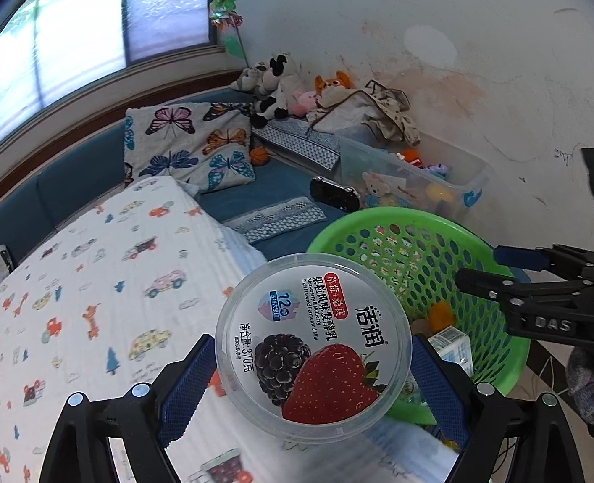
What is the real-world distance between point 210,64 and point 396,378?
2115mm

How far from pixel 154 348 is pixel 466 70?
971 mm

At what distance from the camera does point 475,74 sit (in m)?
0.523

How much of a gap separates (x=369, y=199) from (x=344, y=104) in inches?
16.28

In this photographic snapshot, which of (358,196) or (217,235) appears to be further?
(358,196)

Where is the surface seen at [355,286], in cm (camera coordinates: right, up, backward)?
(2.8, -2.2, -12.0)

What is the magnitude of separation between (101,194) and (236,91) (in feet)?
2.683

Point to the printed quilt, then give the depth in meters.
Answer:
[101,300], 0.239 meters

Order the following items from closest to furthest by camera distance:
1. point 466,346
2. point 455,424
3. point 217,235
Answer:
1. point 455,424
2. point 466,346
3. point 217,235

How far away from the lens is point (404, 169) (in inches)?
23.94

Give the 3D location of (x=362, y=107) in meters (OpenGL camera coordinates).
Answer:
(0.229, 0.494, -0.836)

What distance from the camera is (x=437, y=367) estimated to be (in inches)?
3.03

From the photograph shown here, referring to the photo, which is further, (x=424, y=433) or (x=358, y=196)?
(x=358, y=196)

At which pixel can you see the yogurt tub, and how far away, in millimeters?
[313, 344], 102 millimeters

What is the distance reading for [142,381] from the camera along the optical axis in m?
0.173

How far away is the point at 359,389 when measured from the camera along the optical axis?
0.292 ft

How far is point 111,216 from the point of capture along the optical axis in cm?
37.4

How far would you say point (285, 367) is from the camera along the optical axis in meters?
0.096

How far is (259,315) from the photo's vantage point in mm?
111
